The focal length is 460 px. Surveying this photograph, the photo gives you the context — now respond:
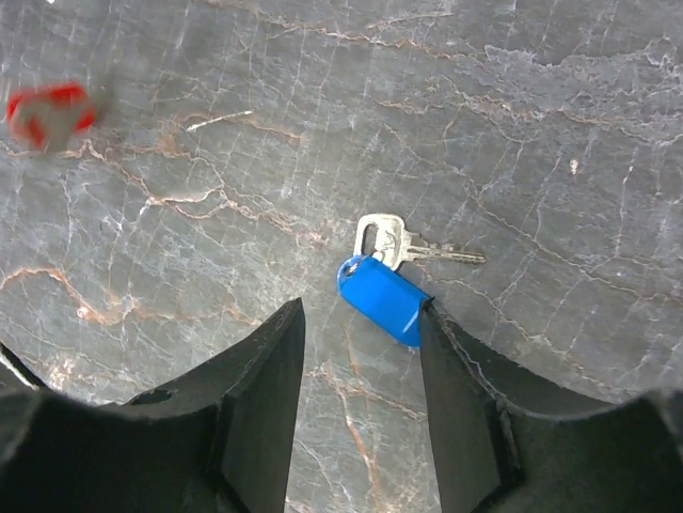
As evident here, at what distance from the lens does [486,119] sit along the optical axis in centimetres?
18.5

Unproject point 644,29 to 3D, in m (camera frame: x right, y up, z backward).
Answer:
(0.116, 0.087, -0.170)

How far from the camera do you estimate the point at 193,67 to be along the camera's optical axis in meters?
0.222

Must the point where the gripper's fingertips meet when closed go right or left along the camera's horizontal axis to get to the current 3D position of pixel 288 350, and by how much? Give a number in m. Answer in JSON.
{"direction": "left", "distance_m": 0.019}

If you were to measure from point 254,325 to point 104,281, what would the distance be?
0.271 ft

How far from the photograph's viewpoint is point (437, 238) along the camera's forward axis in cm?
18.9

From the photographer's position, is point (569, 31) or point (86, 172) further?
point (86, 172)

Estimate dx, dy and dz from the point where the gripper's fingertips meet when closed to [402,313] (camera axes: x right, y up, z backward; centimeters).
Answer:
(1.8, -0.6, -3.5)

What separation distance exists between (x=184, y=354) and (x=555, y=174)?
0.591 ft

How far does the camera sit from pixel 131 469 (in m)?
0.045

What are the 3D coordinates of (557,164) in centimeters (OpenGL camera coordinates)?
(8.5, 3.6, -17.7)

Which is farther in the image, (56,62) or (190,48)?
(56,62)

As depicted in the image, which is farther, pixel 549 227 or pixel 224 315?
pixel 224 315

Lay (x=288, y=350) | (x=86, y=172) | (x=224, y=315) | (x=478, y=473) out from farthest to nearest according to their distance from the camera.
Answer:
1. (x=86, y=172)
2. (x=224, y=315)
3. (x=288, y=350)
4. (x=478, y=473)

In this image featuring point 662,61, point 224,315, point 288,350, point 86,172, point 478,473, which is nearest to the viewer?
point 478,473

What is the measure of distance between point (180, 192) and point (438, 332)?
0.156m

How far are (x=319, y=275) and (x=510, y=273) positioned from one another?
0.261ft

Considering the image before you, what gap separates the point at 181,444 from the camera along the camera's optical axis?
49mm

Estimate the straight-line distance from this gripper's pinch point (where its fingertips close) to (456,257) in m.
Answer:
0.057

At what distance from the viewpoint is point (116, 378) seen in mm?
228

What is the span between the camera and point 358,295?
0.188m

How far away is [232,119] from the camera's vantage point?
0.707 feet

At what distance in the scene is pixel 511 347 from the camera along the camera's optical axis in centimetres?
17.9

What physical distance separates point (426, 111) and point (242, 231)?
96 millimetres

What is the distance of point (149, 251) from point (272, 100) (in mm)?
92

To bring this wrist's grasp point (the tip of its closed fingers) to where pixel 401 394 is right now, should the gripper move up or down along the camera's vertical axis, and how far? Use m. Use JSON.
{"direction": "down", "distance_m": 0.040}

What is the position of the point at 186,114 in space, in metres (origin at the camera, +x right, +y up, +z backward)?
(-0.073, 0.067, -0.222)
